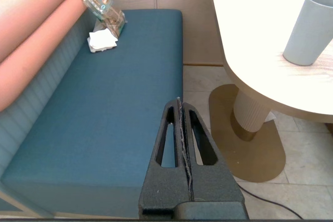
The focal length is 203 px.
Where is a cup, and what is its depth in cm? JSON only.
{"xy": [314, 31], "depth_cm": 35.7}
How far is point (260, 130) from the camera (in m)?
1.18
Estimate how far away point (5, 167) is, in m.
0.62
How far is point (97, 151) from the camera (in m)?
0.63
